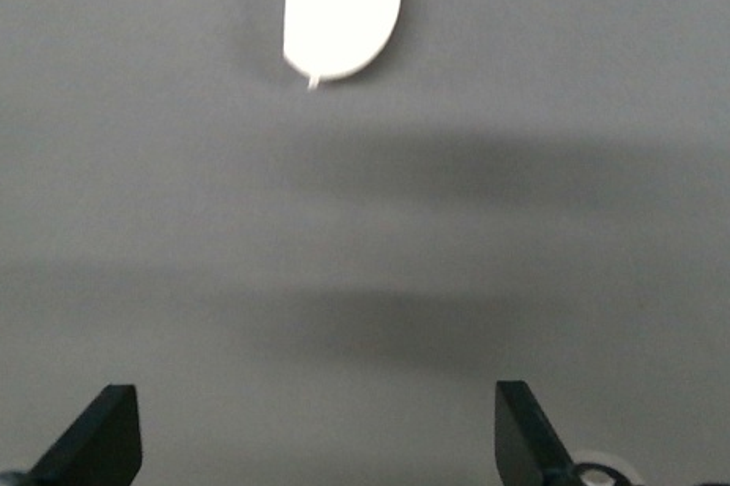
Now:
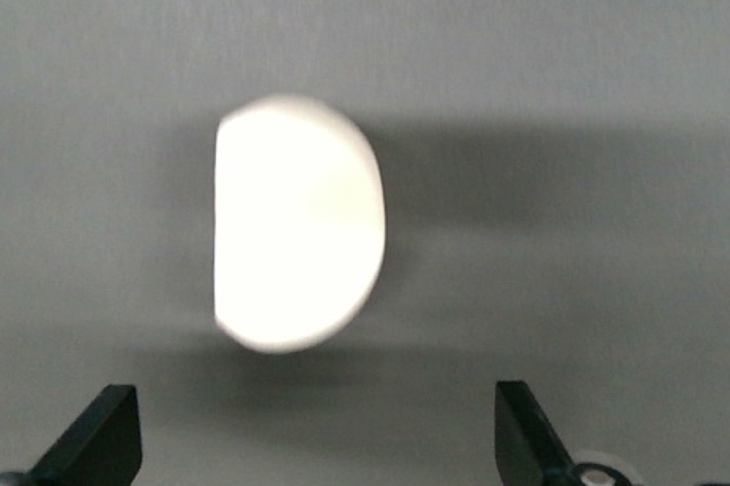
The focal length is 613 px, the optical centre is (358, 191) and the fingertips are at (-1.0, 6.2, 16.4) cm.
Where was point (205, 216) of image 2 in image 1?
[276, 1]
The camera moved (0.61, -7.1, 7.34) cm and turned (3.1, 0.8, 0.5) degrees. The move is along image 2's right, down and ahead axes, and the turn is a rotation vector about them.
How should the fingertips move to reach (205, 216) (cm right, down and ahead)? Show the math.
Same point in image 1: (276, 1)
Lens distortion: small
With the camera's turn undone = (276, 1) rotated by (-3.1, -0.8, -0.5) degrees = (267, 37)
Disparity in y = 37 − 216 = -179 px
Pixels from centre = 37 − 191 = -154 px
Depth = (focal length × move down − pixels from centre × move ahead) ÷ disparity = (613 × (-7.1) − (-154) × 7.34) ÷ (-179) = (-4352.3 − (-1130.36)) ÷ (-179) = -3221.94 ÷ (-179) = 18.0 cm
Right of the camera = (x − centre x) × depth ÷ focal length = (205 − 358) × 18.0 ÷ 613 = -4.5 cm
Down from the camera = (y − centre y) × depth ÷ focal length = (216 − 191) × 18.0 ÷ 613 = 0.7 cm
From the fingertips = (right, down, depth) − fingertips = (-4.5, 0.7, 18.0) − (-1.0, 6.2, 16.4) = (-3.5, -5.5, 1.6) cm
Would the fingertips close on that exact spot? no
